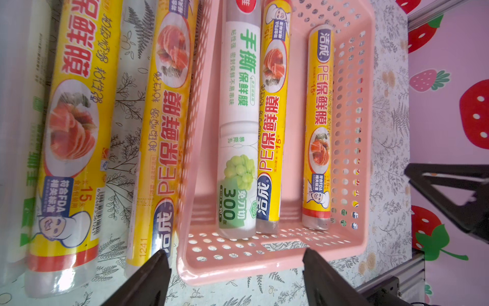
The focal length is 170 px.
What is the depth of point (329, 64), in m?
0.269
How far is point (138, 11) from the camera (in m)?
0.183
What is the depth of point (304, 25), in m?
0.283
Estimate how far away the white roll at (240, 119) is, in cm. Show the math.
True size ≈ 4.4 cm
Opposite edges: (219, 119), (258, 119)
Apparent size = 258 - 219 = 39 px
Distance = focal length × true size / apparent size = 170 × 4.4 / 39 = 19.2 cm
